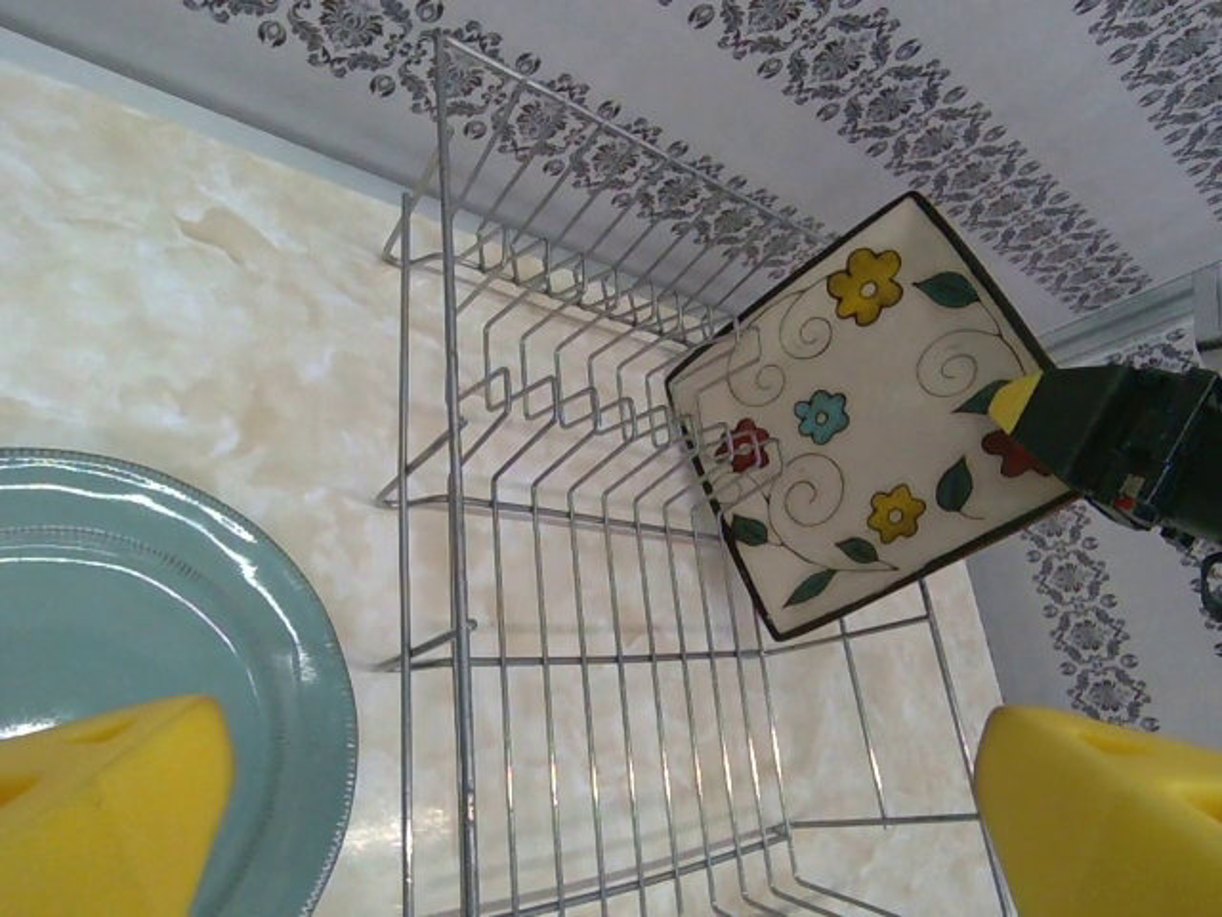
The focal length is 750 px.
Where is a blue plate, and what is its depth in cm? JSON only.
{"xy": [142, 593], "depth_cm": 29.0}
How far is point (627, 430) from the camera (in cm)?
51.9
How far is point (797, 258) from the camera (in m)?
0.63
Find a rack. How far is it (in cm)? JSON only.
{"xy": [592, 654], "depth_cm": 43.6}
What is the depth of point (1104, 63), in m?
0.46
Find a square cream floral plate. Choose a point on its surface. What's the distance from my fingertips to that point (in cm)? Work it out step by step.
Where the fingertips would meet: at (604, 739), depth ≈ 9.4 cm
Square cream floral plate: at (860, 472), depth ≈ 45.6 cm
Forward = object depth - fingertip depth = 45.6 - 9.4 = 36.2 cm
Right of the fingertips ≈ 15.8 cm
Down from the fingertips ≈ -2.9 cm
Total distance = √(forward² + right² + down²) = √(36.2² + 15.8² + (-2.9)²) = 39.6 cm
